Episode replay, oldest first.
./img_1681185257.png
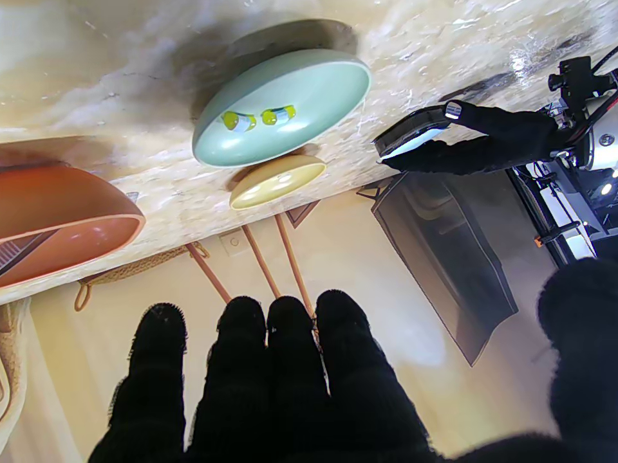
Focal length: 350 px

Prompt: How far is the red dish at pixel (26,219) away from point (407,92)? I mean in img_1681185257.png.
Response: 26.9 cm

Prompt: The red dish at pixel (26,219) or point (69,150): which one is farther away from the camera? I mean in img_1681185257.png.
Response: point (69,150)

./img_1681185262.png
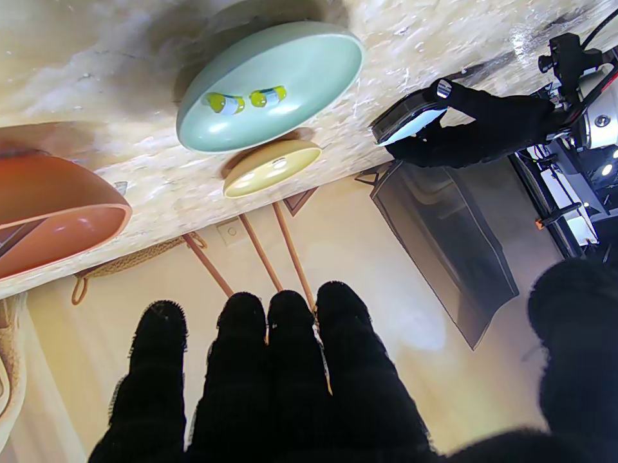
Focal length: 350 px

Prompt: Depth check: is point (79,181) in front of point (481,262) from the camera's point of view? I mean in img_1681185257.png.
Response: yes

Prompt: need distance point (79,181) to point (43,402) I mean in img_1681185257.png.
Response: 37.1 cm

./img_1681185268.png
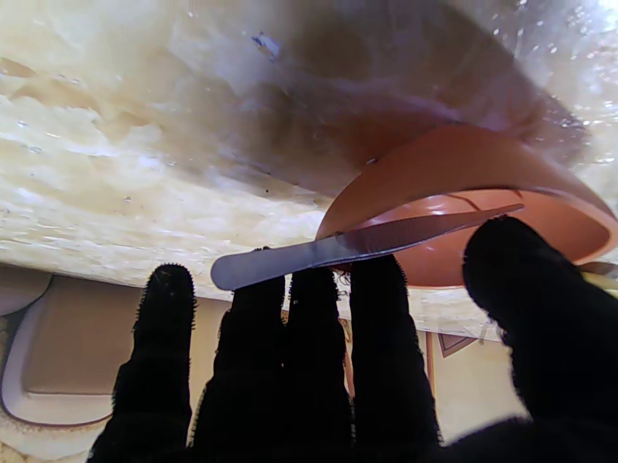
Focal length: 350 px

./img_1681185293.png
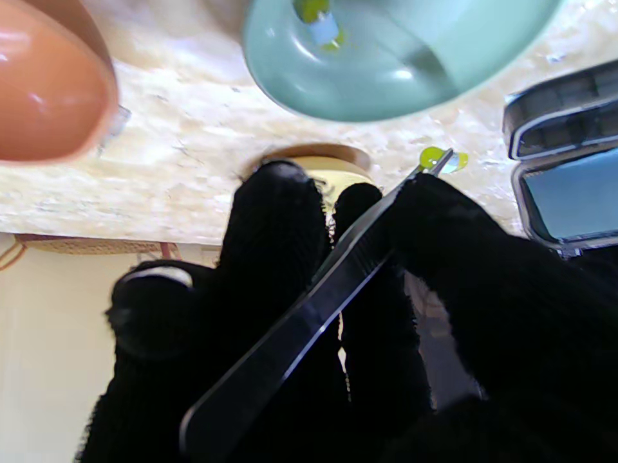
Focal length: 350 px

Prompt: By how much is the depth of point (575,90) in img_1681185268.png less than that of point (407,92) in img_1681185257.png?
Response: 18.8 cm

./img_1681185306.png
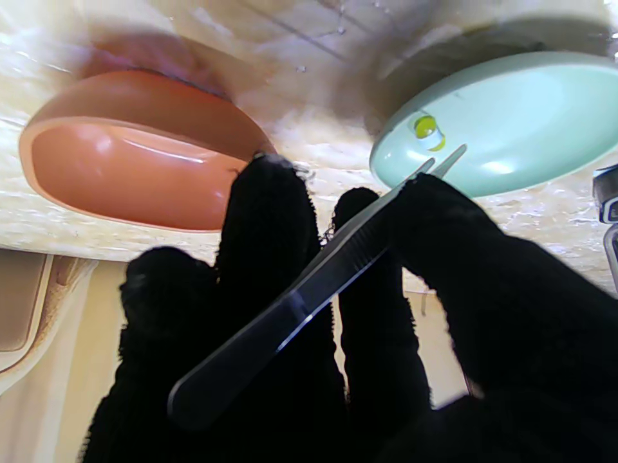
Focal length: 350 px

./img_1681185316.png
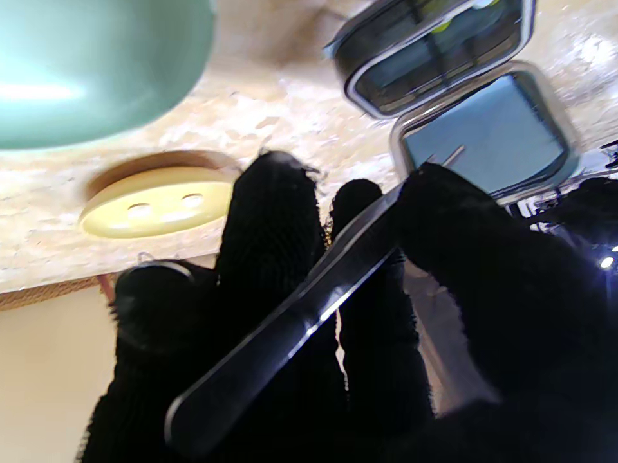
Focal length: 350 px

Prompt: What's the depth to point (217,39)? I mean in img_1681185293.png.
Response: 13.4 cm

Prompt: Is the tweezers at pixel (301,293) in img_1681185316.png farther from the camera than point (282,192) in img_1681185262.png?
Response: no

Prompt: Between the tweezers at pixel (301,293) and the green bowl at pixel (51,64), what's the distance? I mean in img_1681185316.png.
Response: 9.7 cm

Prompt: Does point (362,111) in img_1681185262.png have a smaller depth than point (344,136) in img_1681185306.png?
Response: no

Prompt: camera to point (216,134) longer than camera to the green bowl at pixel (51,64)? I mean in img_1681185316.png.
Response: yes

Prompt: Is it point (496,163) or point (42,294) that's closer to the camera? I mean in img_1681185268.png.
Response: point (496,163)

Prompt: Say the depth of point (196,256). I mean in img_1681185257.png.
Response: 56.8 cm

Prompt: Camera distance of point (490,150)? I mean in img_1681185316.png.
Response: 16.0 cm

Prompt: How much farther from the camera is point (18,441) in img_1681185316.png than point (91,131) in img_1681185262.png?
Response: 17.6 cm

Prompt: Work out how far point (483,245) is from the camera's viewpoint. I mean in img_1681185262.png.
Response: 91.2 cm

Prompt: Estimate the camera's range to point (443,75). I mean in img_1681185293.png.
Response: 14.5 cm

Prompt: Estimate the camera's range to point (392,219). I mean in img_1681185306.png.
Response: 9.7 cm

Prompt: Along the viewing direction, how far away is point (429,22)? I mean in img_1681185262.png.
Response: 21.2 cm

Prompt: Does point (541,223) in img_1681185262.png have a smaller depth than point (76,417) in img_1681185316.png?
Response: no

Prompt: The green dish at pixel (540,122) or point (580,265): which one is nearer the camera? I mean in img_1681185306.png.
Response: the green dish at pixel (540,122)

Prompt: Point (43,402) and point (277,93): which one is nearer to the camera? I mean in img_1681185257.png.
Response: point (277,93)

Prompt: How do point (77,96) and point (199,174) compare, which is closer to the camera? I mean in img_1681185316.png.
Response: point (77,96)

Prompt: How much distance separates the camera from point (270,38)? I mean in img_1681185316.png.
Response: 12.9 cm

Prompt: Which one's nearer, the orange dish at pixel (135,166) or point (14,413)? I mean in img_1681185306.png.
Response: the orange dish at pixel (135,166)

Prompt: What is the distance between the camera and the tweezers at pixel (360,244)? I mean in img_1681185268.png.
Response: 10.3 cm

